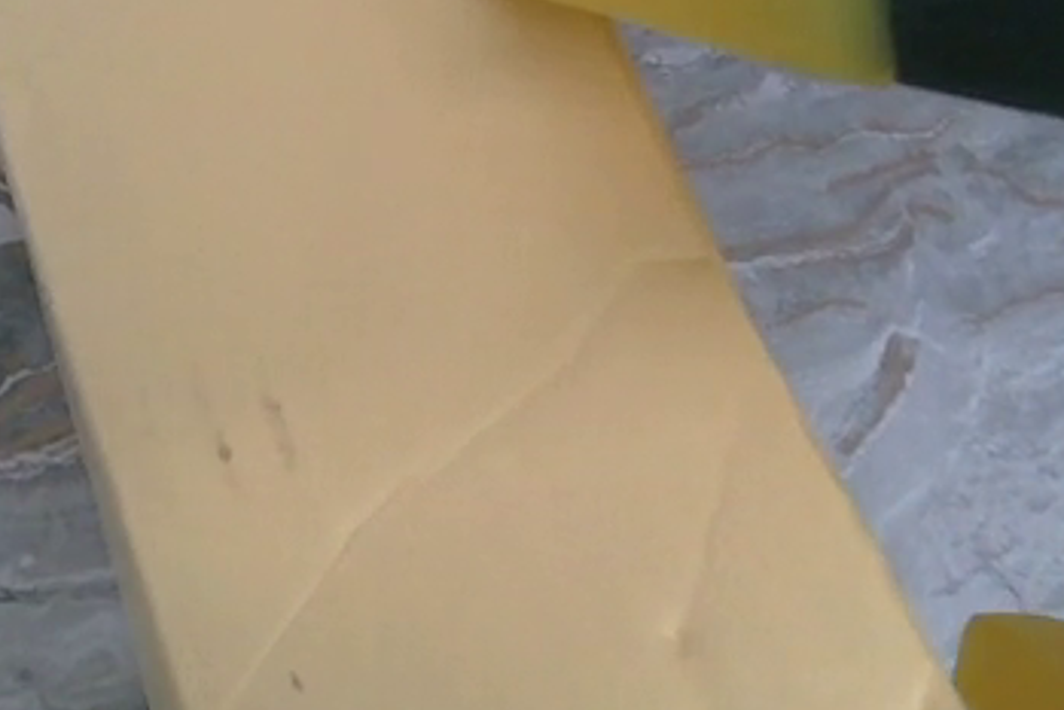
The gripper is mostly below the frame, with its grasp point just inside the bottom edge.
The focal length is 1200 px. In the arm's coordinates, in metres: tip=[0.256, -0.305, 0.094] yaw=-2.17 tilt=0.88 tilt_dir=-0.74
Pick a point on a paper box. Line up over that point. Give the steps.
Paper box: pixel (361, 263)
Going straight down, the gripper lands at: (452, 683)
Gap right in the image ≈ -0.011 m
Gap up in the image ≈ 0.024 m
Image right, in the arm's axes = (cos(yaw), sin(yaw)) = (cos(-2.17), sin(-2.17)) = (-0.564, -0.826)
Image up, in the arm's axes = (-sin(yaw), cos(yaw)) = (0.826, -0.564)
Move = gap right × image right + gap up × image up = -0.011 × (-0.564, -0.826) + 0.024 × (0.826, -0.564) = (0.026, -0.004) m
New position = tip + move = (0.256, -0.305) + (0.026, -0.004) = (0.282, -0.309) m
Distance to move = √(0.026² + (-0.004)²) = 0.026 m
Lined up to begin with (within 0.02 m)? 0.026 ≥ 0.02, so no
